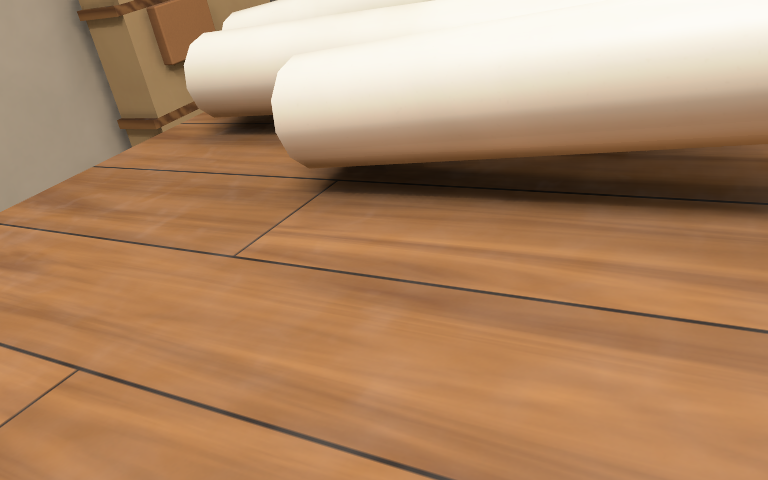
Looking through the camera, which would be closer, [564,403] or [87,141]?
[564,403]

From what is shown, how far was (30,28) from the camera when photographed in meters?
2.138

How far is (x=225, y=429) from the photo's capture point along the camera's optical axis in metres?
0.361

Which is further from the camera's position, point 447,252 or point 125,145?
point 125,145

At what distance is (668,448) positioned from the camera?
0.295 metres

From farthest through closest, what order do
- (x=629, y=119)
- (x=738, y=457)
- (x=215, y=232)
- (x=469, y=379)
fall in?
(x=215, y=232), (x=629, y=119), (x=469, y=379), (x=738, y=457)

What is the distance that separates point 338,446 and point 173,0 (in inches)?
86.06

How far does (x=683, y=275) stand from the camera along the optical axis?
0.404 metres

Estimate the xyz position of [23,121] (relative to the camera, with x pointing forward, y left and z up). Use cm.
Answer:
(214.6, 106.8, 35.1)

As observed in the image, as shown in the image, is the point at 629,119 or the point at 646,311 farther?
the point at 629,119

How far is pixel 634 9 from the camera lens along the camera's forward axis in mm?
436

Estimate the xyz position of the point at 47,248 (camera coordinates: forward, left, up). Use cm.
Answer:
(62.8, 29.2, -0.7)

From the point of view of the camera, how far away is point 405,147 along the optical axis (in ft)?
1.779

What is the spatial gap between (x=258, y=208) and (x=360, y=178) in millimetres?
92

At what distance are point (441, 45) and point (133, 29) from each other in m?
1.916

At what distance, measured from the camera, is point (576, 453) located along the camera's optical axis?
11.91 inches

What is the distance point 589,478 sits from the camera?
11.39 inches

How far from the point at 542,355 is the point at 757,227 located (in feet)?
0.568

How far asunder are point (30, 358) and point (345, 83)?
290 mm

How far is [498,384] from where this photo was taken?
0.351 meters

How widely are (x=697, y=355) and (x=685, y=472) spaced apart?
0.250ft

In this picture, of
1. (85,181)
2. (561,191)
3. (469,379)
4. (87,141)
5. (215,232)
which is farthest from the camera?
(87,141)

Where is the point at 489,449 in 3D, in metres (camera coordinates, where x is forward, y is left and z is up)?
(0.314, -0.046, -0.091)
